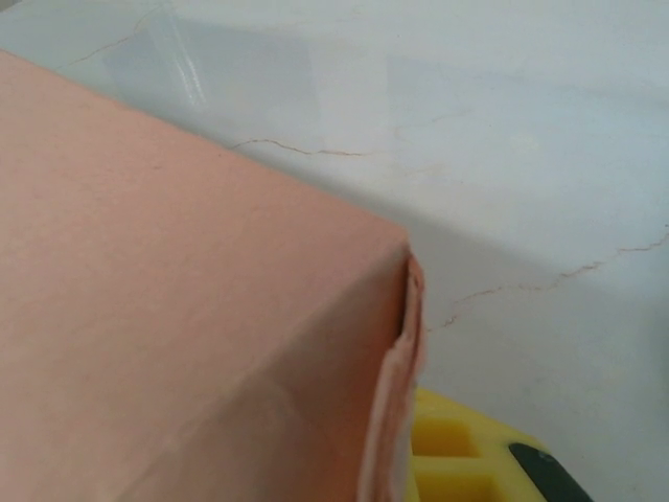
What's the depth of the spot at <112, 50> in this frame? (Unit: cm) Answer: Depth: 34.8 centimetres.
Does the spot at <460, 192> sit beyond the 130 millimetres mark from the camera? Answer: Yes
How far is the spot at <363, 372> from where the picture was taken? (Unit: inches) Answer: Looks like 2.4 inches.
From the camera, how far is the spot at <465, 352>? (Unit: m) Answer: The spot at <465, 352> sits about 0.155 metres away.
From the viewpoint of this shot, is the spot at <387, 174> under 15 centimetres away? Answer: No
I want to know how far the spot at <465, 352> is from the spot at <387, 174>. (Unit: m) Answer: I'd say 0.103 metres.
